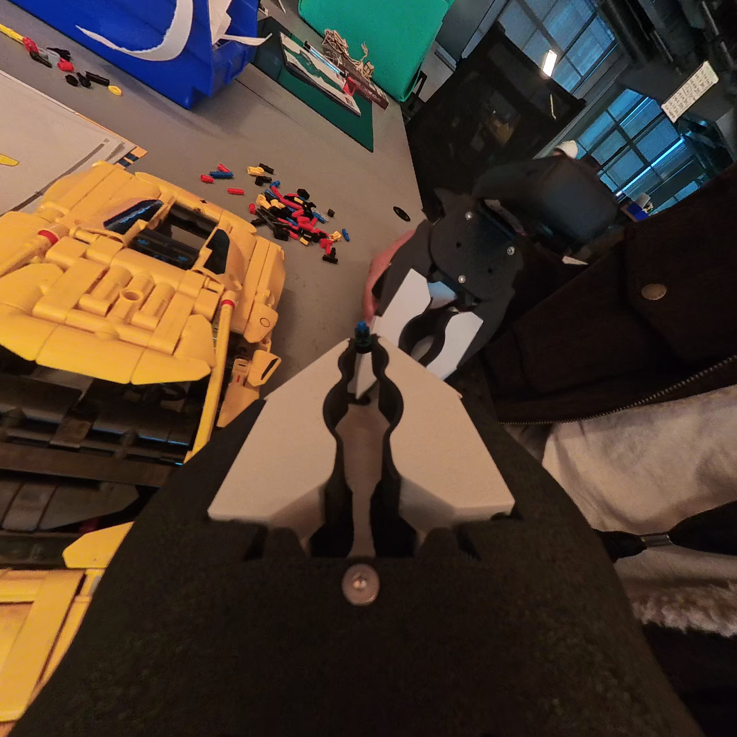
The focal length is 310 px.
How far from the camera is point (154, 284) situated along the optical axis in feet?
0.422

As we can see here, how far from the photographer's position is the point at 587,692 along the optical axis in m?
0.040

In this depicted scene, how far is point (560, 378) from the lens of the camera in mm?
286

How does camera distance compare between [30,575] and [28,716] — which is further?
[30,575]

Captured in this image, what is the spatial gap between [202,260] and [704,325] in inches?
12.61

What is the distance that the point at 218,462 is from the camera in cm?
7.5

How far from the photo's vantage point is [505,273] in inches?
8.87

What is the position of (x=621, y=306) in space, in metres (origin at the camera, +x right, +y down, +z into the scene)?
(0.211, -0.052, 0.258)

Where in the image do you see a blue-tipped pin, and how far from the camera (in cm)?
[361,333], 13.8 cm

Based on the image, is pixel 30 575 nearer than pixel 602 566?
No

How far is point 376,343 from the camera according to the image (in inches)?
4.98

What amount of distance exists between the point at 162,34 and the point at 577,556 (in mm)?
465

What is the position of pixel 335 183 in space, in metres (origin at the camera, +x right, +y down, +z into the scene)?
(-0.046, -0.262, 0.438)

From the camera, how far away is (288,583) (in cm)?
5.0

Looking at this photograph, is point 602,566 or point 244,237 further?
point 244,237

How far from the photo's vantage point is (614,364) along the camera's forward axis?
0.849 ft

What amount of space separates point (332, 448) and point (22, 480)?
100 millimetres
